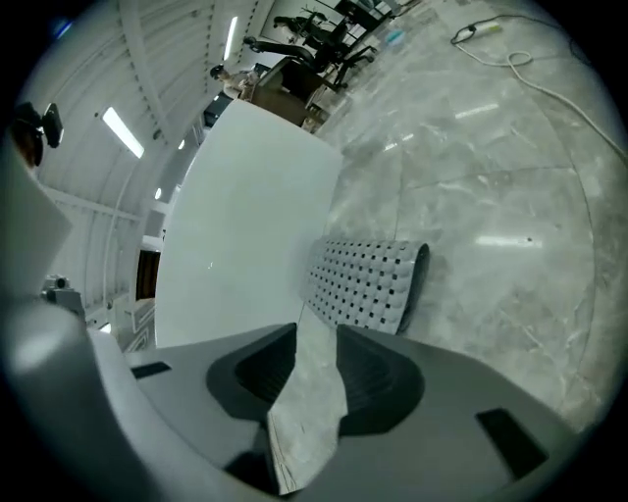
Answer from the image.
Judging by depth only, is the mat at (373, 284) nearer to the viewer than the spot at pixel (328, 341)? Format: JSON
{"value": true}
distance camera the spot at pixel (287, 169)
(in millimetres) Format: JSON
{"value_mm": 543}
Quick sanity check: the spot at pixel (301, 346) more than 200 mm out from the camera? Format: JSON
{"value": true}
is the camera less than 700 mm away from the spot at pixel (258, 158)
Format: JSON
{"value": true}
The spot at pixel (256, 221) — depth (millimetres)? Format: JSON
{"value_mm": 506}
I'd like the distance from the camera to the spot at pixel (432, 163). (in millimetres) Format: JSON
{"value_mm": 279}
